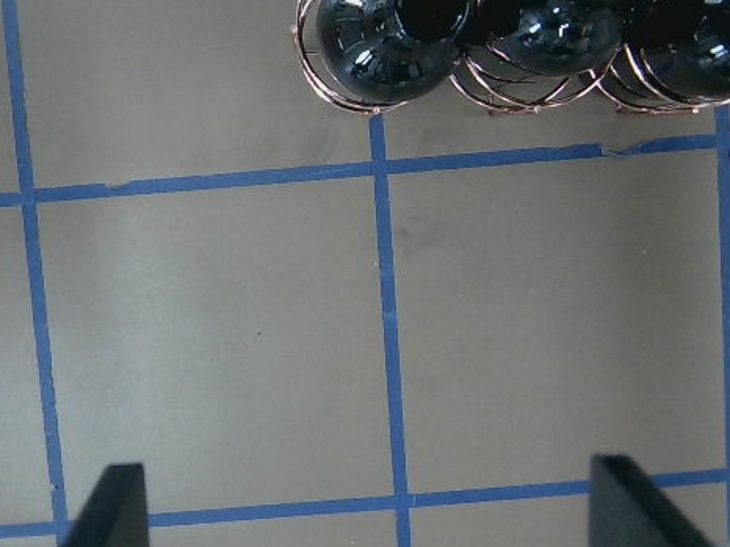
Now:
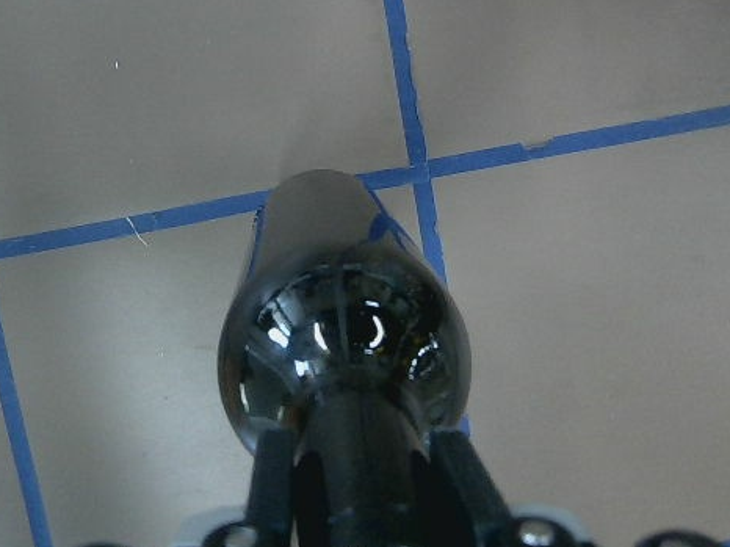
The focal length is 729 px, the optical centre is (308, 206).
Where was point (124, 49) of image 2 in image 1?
out of view
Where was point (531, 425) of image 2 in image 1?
[102, 400]
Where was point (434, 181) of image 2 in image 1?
[38, 204]
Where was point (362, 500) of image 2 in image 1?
moved
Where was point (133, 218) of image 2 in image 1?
out of view
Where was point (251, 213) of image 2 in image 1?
out of view
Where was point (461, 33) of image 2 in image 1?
[63, 97]
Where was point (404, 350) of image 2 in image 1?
moved
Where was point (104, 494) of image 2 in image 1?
out of view
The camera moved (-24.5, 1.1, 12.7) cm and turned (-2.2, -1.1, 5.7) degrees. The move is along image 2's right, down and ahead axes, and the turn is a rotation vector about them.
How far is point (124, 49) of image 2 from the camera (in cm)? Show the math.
Match in image 1: out of view, so can't triangulate
Depth by eye ≈ 37.9 cm
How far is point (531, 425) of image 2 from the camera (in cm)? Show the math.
Match in image 1: (102, 400)
Lens distortion: small
Without the rotation = (102, 400) rotated by (2.2, 1.1, -5.7) degrees = (138, 388)
Shift in x = 138 - 531 = -393 px
Pixels from centre = 138 - 308 = -170 px
Depth = (focal length × move right - pixels from centre × move ahead) / shift = (729 × (-24.5) - (-170) × 12.7) / (-393) = (-17860.5 - (-2159)) / (-393) = -15701.5 / (-393) = 40.0 cm
